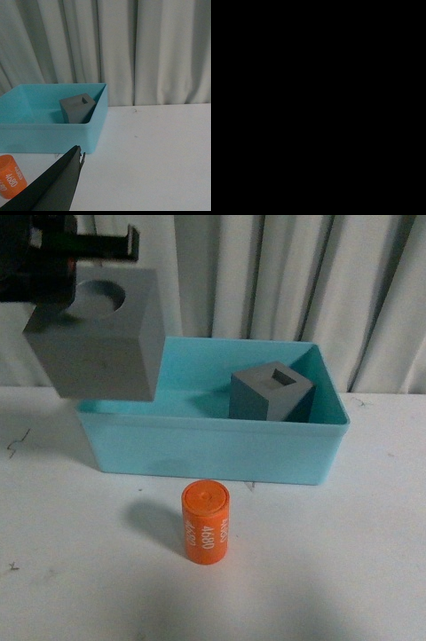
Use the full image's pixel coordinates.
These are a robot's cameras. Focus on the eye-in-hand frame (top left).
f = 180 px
the cylinder at pixel (6, 176) alignment move from the gripper axis (centimeters):
24.2 left, then 20.8 down
the cylinder at pixel (6, 176) depth (centimeters):
32.8
